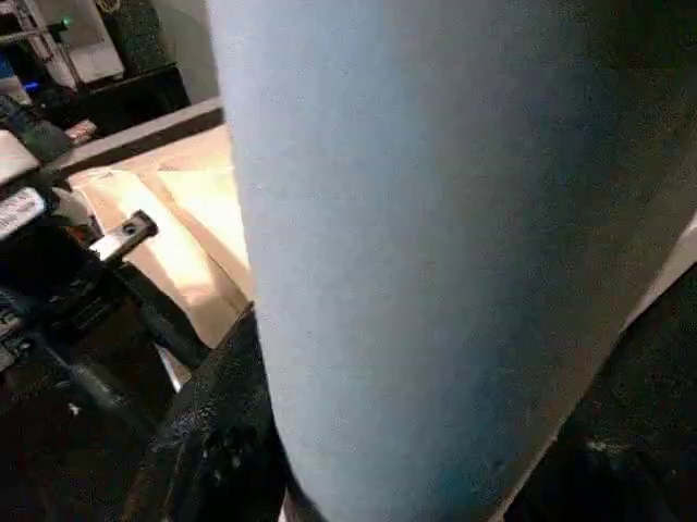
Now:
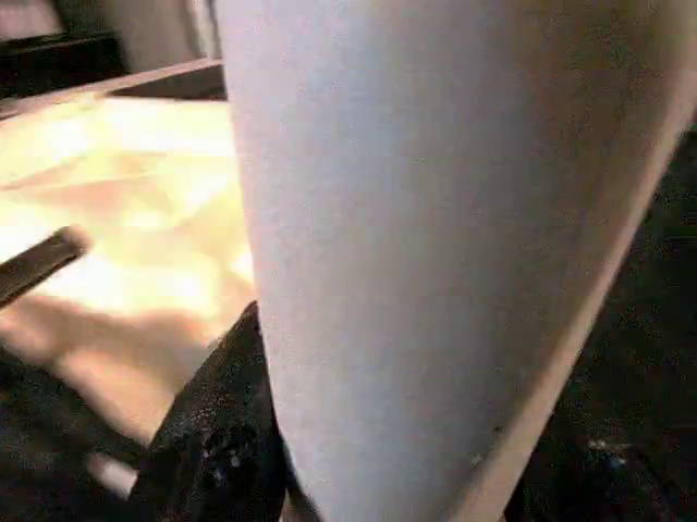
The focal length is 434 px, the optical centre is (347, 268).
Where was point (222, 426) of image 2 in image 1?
on the gripper
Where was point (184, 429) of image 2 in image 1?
on the gripper
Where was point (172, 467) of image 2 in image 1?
on the gripper
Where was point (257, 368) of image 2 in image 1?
on the gripper
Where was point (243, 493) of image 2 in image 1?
on the gripper
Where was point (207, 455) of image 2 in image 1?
on the gripper
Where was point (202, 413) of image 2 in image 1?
on the gripper
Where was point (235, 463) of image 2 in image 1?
on the gripper
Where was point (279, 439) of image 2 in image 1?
on the gripper
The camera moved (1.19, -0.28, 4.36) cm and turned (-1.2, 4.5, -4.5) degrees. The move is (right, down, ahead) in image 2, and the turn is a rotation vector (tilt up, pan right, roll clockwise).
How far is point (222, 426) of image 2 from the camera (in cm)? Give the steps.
In image 1: it moves with the camera, so can't triangulate
Depth by eye ≈ 6.9 cm
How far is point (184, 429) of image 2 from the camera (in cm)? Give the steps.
In image 1: it moves with the camera, so can't triangulate
Depth by eye ≈ 6.8 cm
